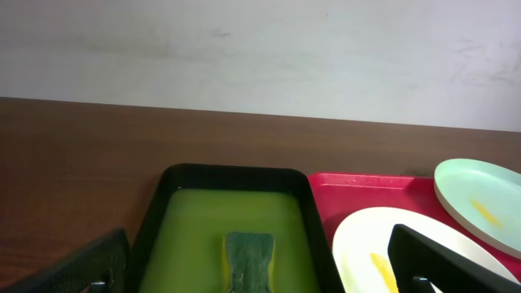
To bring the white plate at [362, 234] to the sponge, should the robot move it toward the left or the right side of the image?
left
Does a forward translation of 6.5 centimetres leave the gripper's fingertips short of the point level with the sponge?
Yes
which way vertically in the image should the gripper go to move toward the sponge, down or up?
down
